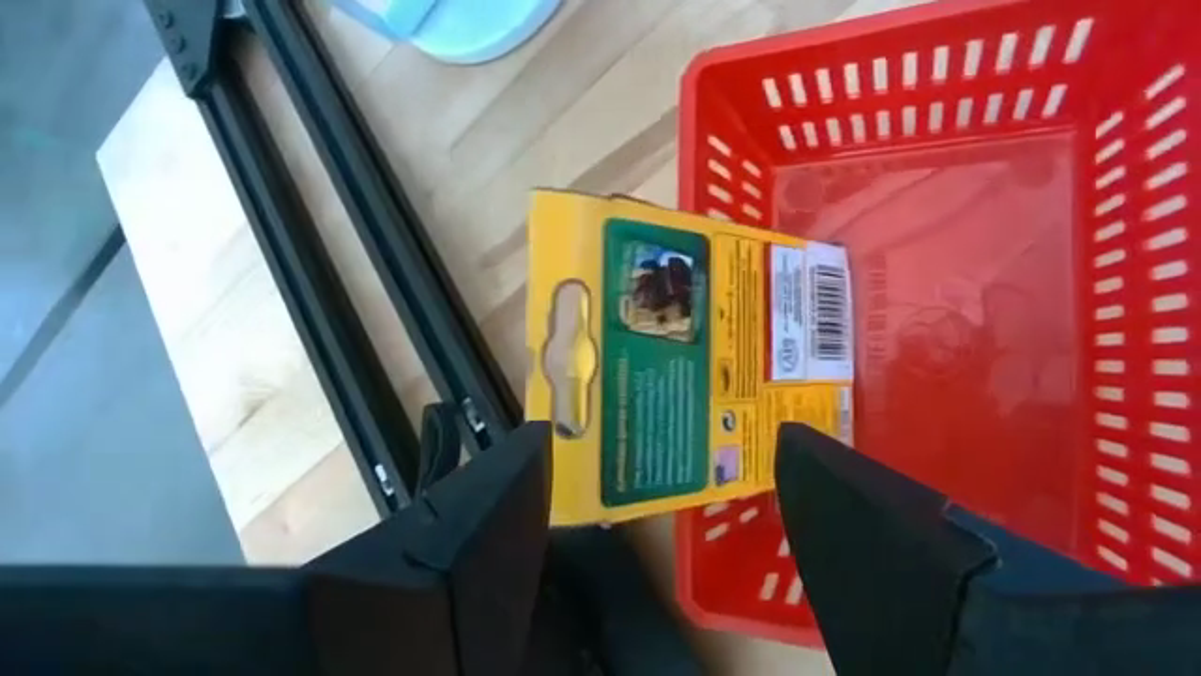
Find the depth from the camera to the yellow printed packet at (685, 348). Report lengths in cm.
14.4 centimetres.
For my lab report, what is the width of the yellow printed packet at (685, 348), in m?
0.069 metres.
